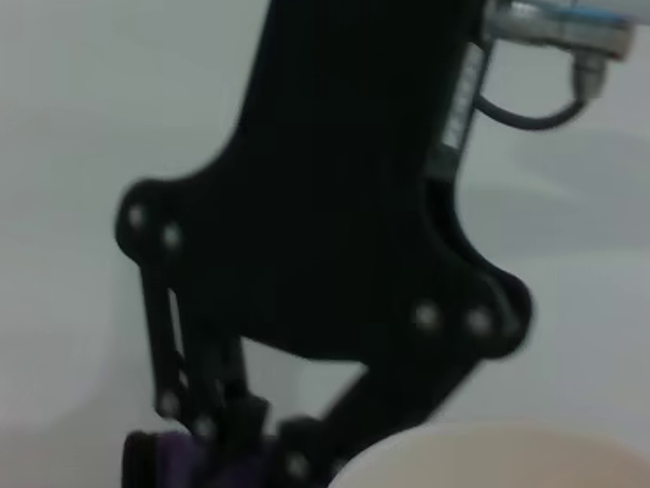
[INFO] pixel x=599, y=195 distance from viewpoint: 50.4 centimeters.
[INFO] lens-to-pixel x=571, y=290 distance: 42.6 centimeters.
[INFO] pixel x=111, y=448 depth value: 32.0 centimeters.
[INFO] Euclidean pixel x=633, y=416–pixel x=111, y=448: 16.7 centimeters.
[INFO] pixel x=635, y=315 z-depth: 41.4 centimeters.
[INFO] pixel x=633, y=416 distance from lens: 35.7 centimeters.
